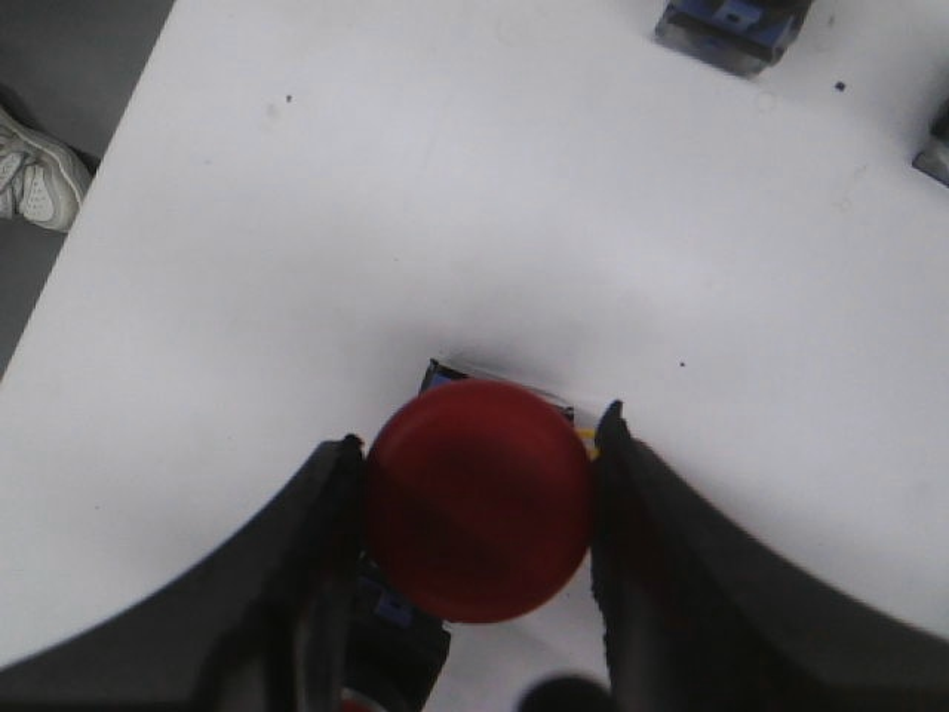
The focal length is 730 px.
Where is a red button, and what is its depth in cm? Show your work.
Location: (479, 488)
Edge pixels: (479, 380), (479, 622)
Apparent size = 622 - 380 = 242 px
Physical size ≈ 3.8 cm
Depth = focal length · physical size / apparent size = 730 · 3.8 / 242 = 11.5 cm
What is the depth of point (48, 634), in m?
0.19
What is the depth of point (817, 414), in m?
0.19
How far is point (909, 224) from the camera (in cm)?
18.5
